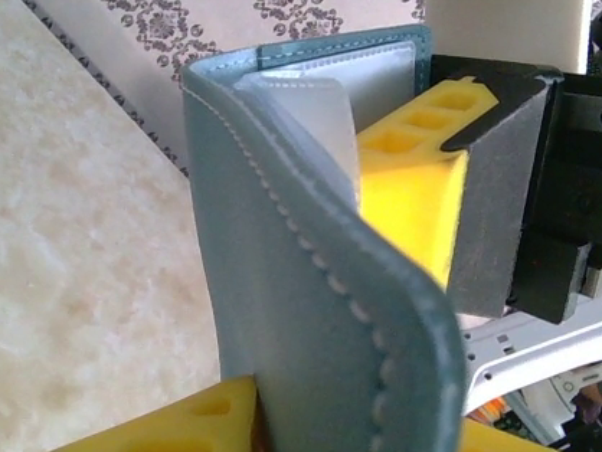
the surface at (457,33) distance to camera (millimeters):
169
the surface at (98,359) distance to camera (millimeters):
393
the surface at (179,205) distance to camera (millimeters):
602
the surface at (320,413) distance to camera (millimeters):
60
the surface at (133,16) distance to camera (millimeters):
645
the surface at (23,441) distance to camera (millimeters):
316
